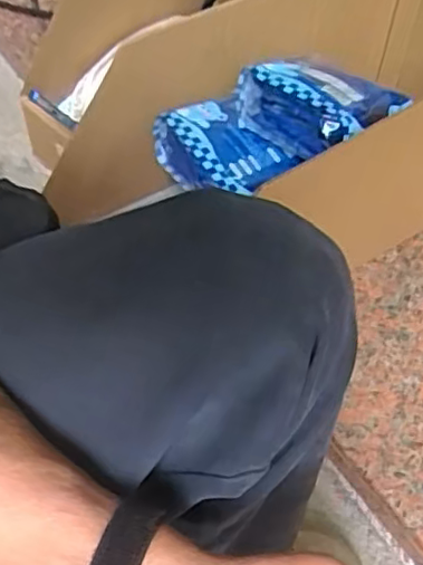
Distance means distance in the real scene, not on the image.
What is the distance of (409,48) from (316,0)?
109 mm

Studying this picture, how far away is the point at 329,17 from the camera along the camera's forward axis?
2.400 ft

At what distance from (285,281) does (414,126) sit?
0.38 metres

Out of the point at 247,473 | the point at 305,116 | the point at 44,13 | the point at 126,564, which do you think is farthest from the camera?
the point at 44,13

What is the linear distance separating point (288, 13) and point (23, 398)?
53.8 cm

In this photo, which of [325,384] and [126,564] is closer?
[126,564]

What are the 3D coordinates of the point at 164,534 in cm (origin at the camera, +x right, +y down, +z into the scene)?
(-2.0, 10.9, 26.8)

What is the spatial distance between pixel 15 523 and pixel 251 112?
49.2 centimetres

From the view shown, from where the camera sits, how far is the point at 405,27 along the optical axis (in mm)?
733

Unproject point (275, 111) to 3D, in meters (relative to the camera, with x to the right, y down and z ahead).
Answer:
(0.058, -0.149, 0.648)

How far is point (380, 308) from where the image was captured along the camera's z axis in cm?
79.5

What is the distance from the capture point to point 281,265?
12.01 inches

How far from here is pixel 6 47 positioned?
3.494ft

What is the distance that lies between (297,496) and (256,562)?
17.1 cm

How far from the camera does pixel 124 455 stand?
0.30 meters

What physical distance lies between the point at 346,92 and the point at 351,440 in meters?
0.34

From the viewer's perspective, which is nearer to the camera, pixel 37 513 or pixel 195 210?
pixel 37 513

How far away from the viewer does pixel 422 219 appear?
0.84 metres

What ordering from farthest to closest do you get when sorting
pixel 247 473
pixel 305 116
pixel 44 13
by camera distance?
pixel 44 13
pixel 305 116
pixel 247 473

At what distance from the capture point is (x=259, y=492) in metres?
0.35

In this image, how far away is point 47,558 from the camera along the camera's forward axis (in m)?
0.26

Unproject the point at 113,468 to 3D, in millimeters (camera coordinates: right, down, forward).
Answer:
(-48, 92, 312)
